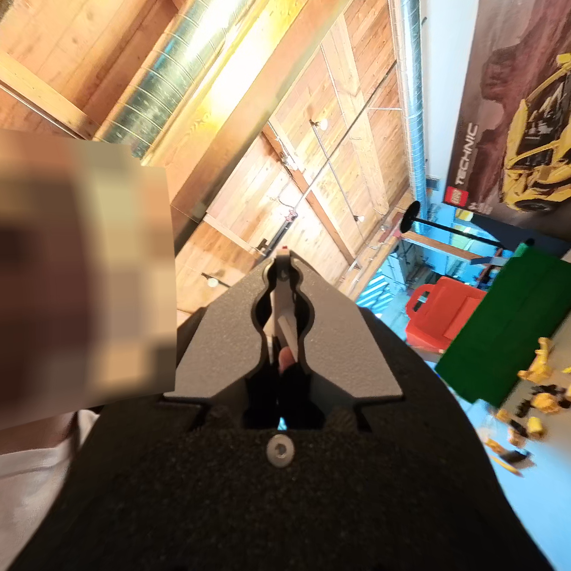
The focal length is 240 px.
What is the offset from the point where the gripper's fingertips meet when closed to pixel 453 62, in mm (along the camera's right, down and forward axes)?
(2340, -3104, 3191)

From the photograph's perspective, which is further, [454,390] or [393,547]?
[454,390]

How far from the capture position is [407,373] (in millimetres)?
69

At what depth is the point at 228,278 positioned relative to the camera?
3.51 meters

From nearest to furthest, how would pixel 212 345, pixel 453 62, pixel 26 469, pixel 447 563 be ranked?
pixel 447 563 → pixel 212 345 → pixel 26 469 → pixel 453 62

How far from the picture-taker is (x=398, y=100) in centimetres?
425.2

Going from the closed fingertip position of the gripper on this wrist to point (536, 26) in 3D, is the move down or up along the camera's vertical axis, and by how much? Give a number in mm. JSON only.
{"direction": "up", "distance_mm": 268}

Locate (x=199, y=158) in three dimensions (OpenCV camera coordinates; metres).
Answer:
(-0.681, -1.012, 1.908)

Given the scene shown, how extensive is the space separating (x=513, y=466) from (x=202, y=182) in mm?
2155

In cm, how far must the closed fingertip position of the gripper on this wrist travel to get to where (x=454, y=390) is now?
44.2

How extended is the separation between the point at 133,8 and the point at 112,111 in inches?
37.86

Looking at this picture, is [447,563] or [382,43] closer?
[447,563]

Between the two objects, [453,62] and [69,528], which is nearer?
[69,528]

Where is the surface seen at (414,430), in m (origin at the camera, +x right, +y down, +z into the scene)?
(0.030, 0.034, 0.056)

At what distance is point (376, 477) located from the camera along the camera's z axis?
46mm

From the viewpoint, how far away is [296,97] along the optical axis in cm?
285.9

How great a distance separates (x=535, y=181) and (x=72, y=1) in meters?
2.64

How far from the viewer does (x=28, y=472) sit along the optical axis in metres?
0.20

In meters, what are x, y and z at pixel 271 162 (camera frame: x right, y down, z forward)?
(-0.185, -1.577, 3.065)

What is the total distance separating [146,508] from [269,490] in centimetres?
2.2

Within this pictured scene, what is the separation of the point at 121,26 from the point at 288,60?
47.96 inches

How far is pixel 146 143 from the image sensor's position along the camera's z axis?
153.3 cm

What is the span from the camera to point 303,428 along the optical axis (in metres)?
0.14

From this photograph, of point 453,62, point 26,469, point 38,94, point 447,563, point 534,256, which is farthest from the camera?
point 453,62

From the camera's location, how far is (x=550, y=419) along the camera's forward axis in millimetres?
229

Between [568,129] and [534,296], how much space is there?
244mm

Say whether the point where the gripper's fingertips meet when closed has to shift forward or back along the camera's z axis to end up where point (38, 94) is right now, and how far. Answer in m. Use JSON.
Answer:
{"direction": "forward", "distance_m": 1.256}
